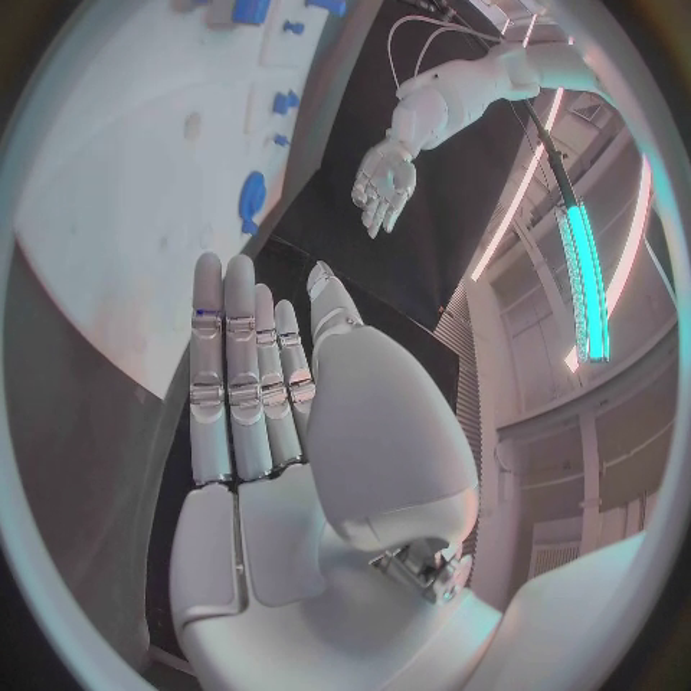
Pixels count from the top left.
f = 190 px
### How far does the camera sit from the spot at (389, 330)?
Approximately 1018 mm.

